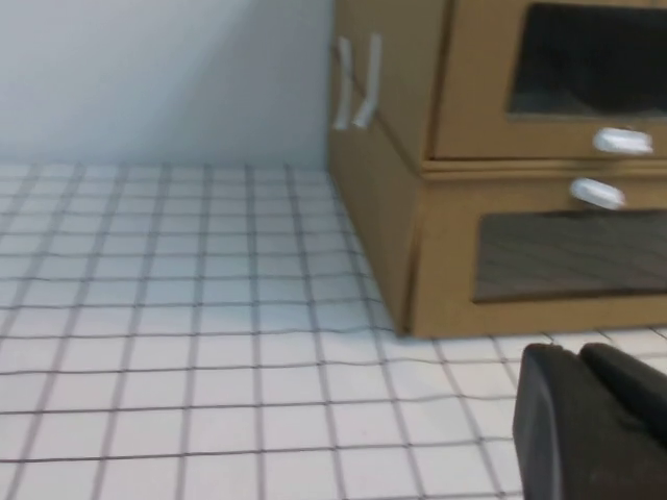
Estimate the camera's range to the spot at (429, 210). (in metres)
0.445m
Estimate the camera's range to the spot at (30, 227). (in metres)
0.619m
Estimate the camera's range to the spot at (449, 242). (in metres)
0.460m
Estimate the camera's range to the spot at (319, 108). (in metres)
0.763m
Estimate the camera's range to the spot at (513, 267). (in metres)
0.483m
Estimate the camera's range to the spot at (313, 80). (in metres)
0.744m
